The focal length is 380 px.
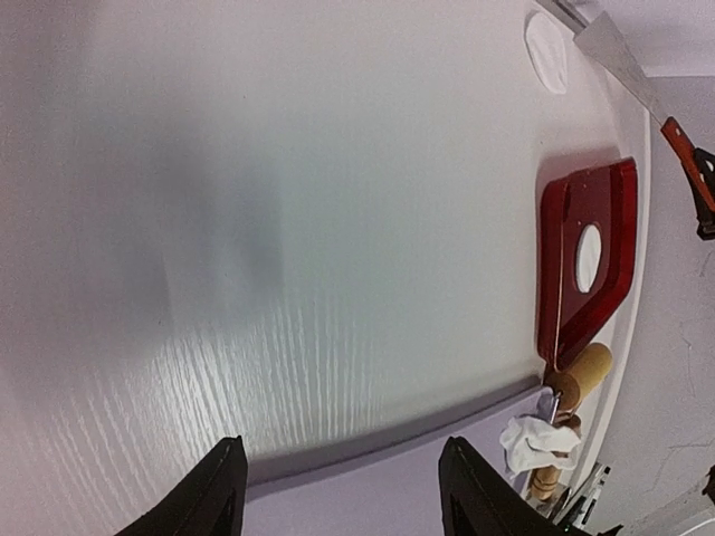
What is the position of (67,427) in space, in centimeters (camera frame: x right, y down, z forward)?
(-10.3, 6.1, 10.4)

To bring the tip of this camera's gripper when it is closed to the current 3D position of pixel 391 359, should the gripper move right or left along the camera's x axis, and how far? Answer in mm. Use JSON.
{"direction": "right", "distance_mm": 22}

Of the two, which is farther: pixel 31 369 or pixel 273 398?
pixel 273 398

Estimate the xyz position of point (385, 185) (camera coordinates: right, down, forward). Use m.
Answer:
(0.017, -0.034, 0.169)

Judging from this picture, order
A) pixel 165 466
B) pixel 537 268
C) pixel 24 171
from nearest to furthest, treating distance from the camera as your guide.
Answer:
1. pixel 24 171
2. pixel 165 466
3. pixel 537 268

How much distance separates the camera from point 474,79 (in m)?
0.194

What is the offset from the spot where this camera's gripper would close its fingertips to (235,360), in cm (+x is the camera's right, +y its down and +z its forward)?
(-4.4, -1.3, 4.7)

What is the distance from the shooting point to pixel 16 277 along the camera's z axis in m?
0.091

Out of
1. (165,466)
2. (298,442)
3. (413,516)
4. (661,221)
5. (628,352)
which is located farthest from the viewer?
(628,352)

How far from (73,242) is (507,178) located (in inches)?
9.08

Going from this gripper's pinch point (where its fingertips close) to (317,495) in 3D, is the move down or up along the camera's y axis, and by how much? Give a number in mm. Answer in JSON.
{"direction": "down", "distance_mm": 70}

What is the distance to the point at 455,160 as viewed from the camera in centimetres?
19.3

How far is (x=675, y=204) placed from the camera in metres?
0.460

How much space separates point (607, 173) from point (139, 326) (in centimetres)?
42.5

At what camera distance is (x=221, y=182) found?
0.128 meters

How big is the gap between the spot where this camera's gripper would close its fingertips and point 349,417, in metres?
0.088

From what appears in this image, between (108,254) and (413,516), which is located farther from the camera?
(413,516)

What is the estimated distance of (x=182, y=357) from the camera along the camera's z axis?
0.128m

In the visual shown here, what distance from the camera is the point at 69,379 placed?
0.104 m

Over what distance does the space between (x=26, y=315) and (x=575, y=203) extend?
0.365 metres

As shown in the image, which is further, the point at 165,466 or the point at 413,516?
the point at 413,516

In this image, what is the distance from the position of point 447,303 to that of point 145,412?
0.521ft

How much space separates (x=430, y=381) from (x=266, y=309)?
4.46 inches

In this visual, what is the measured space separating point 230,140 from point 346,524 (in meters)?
0.213

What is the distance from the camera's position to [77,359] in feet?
0.347

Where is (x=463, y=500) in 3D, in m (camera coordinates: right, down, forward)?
(0.027, 0.056, 0.073)

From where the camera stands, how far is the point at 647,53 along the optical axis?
0.373 meters
